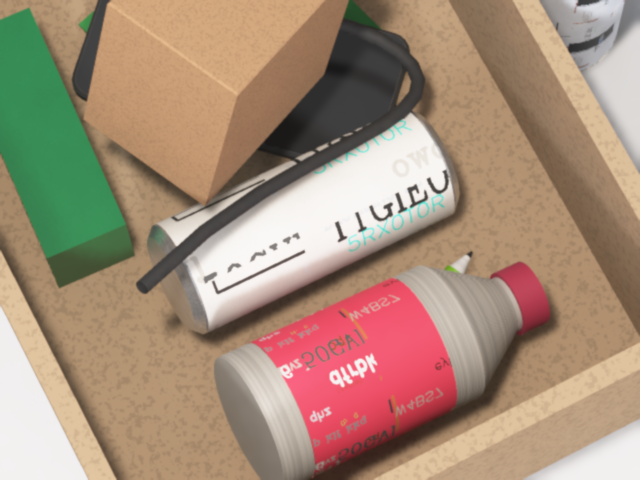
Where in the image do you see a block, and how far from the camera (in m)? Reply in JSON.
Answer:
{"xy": [54, 160], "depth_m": 1.247}

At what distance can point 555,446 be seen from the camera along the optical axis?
122.1cm

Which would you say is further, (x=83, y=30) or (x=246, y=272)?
(x=83, y=30)

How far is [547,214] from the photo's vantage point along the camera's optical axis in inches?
50.78

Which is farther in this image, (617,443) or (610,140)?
(617,443)

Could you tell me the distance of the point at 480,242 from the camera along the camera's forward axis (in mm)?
1287

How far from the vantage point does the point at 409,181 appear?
4.068 ft

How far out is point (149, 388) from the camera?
4.167 feet

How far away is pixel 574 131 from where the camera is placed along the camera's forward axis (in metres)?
1.20

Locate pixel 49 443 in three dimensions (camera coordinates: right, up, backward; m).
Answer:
(-0.122, -0.092, -1.267)

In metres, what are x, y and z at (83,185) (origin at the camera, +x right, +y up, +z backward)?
(-0.104, 0.024, -1.244)

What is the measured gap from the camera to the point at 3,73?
1259mm

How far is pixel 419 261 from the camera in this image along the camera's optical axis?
4.214 ft

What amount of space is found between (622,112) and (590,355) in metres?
0.12

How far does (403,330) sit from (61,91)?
19.2 centimetres

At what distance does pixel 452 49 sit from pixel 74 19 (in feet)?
0.58

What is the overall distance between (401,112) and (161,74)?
14.1cm

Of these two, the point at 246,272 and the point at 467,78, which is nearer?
the point at 246,272

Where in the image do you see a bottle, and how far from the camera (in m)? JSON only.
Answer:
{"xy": [372, 366], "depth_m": 1.194}
